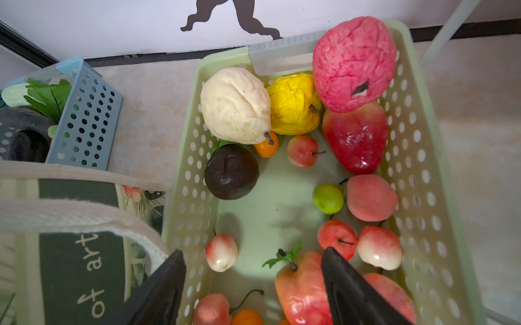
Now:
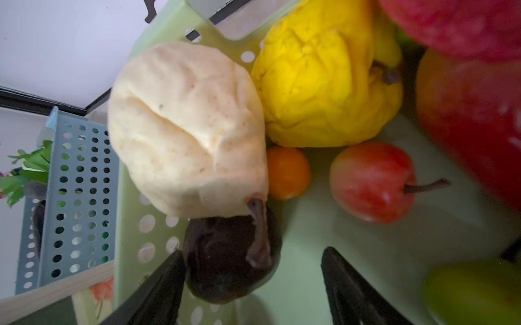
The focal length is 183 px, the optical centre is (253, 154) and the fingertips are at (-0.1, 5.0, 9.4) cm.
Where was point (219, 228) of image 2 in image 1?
[237, 154]
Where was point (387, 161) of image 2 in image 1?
[310, 141]
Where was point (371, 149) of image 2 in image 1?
[305, 136]
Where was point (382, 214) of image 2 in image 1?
[305, 160]
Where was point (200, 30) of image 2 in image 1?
[246, 65]
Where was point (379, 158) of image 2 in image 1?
[308, 140]
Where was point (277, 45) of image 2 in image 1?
[281, 86]
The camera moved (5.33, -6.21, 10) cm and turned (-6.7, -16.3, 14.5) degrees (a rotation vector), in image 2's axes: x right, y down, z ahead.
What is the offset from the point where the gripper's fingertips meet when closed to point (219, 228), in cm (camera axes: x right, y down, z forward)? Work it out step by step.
Same point in image 1: (237, 154)
Lens distortion: small
With the camera's turn undone = (237, 154) rotated by (6.7, 16.3, -14.5) degrees = (287, 130)
Parallax in y = 130 − 228 = -98 px
Pixels from centre = 130 − 154 = -24 px
Depth = (focal length × move down − pixels from centre × move ahead) ÷ parallax = (183 × (-6.21) − (-24) × 10) ÷ (-98) = (-1136.43 − (-240)) ÷ (-98) = -896.43 ÷ (-98) = 9.1 cm
Right of the camera ≈ -1.7 cm
Down from the camera ≈ 3.5 cm
Offset = (right, down, depth) − fingertips = (-1.7, 3.5, 9.1) − (-0.1, 5.0, 9.4) = (-1.6, -1.5, -0.3) cm
Would closing now pinch that exact spot? maybe
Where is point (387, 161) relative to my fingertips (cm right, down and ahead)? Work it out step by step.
Same point in image 1: (310, 141)
Lens distortion: small
With the camera's turn undone = (310, 141) rotated by (6.7, 16.3, -14.5) degrees = (367, 92)
Parallax in y = 92 − 161 = -69 px
Pixels from centre = 92 − 154 = -62 px
Depth = (focal length × move down − pixels from centre × move ahead) ÷ parallax = (183 × (-6.21) − (-62) × 10) ÷ (-69) = (-1136.43 − (-620)) ÷ (-69) = -516.43 ÷ (-69) = 7.5 cm
Right of the camera = (x − centre x) × depth ÷ focal length = (387 − 253) × 7.5 ÷ 183 = 5.5 cm
Down from the camera = (y − centre y) × depth ÷ focal length = (161 − 154) × 7.5 ÷ 183 = 0.3 cm
Offset = (right, down, depth) − fingertips = (5.5, 0.3, 7.5) − (-0.1, 5.0, 9.4) = (5.6, -4.7, -1.9) cm
Would closing now pinch that exact spot? no
